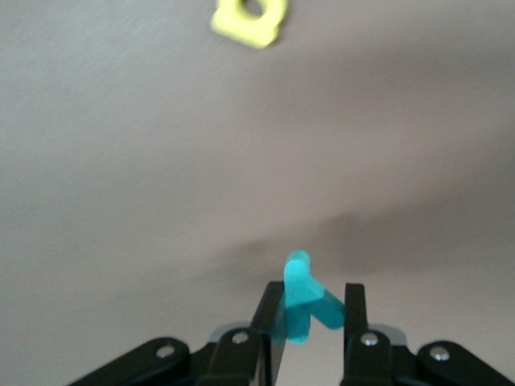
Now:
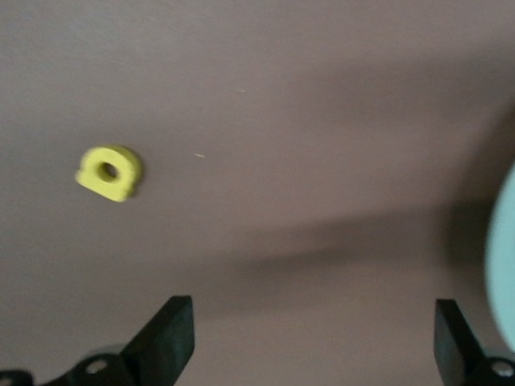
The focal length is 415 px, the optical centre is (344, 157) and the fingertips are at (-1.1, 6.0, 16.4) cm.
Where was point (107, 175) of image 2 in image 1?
[249, 12]
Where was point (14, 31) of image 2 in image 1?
out of view
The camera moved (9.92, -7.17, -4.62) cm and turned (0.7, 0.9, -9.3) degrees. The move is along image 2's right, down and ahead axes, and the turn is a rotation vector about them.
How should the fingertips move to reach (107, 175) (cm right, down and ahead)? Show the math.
In image 1: (249, 12)
Lens distortion: small
With the camera's turn undone = (249, 12) rotated by (-0.7, -0.9, 9.3) degrees = (267, 3)
Shift in y = 3 - 175 = -172 px
Pixels from centre = 3 - 157 = -154 px
Depth = (focal length · move down - pixels from centre · move ahead) / shift = (415 · (-7.17) - (-154) · (-4.62)) / (-172) = (-2975.55 - 711.48) / (-172) = -3687.03 / (-172) = 21.4 cm
Right of the camera = (x - centre x) · depth / focal length = (107 - 344) · 21.4 / 415 = -12.2 cm
Down from the camera = (y - centre y) · depth / focal length = (175 - 157) · 21.4 / 415 = 0.9 cm
From the fingertips = (right, down, depth) - fingertips = (-12.2, 0.9, 21.4) - (-1.1, 6.0, 16.4) = (-11.1, -5.1, 5.0) cm
Between the fingers? no
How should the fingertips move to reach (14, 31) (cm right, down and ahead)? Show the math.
In image 1: out of view, so can't triangulate
Estimated depth ≈ 19.3 cm
Right of the camera ≈ -15.6 cm
Down from the camera ≈ -5.9 cm
From the fingertips = (right, down, depth) - fingertips = (-15.6, -5.9, 19.3) - (-1.1, 6.0, 16.4) = (-14.5, -11.9, 2.9) cm
Between the fingers? no
